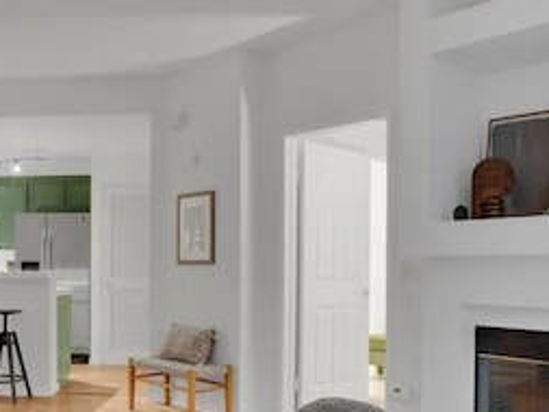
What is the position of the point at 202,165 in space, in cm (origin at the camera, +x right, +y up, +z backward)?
(-55, 29, -523)

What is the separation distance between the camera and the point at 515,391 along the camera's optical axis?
3.64 m

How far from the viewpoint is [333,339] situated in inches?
199

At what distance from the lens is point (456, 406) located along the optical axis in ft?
12.0

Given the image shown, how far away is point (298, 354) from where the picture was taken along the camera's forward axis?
476 cm

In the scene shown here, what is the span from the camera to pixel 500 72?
3.92 m

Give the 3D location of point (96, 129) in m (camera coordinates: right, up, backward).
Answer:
(-1.67, 0.70, -6.44)

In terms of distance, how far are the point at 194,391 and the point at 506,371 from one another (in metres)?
2.05

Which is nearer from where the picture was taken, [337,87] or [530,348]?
[530,348]

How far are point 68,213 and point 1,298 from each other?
10.3 ft

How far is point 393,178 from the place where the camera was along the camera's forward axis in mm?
4095

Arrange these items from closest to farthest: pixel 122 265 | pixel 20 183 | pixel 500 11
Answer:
pixel 500 11, pixel 122 265, pixel 20 183

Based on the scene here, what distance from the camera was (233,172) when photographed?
196 inches

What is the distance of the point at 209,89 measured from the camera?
5.23m

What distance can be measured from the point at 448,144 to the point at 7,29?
9.51 ft

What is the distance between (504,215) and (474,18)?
0.98 m

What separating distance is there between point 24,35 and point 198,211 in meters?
1.70

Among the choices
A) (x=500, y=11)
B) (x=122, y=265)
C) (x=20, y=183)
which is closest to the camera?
(x=500, y=11)

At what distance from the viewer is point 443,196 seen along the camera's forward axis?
12.1 feet

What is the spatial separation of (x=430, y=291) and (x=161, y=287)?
95.3 inches

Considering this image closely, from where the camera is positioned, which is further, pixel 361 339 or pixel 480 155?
pixel 361 339

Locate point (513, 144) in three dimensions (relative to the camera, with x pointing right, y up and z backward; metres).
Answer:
(1.25, 0.31, -3.80)

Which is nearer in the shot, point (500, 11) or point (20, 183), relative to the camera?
point (500, 11)
